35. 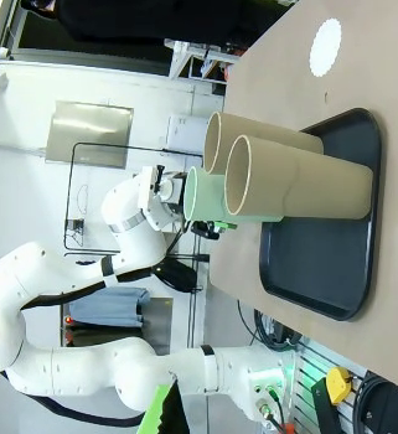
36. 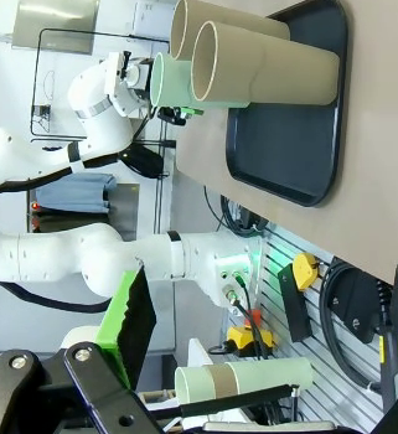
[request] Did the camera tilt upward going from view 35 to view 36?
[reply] no
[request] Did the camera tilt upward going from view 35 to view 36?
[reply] no
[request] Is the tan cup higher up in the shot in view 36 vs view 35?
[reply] yes
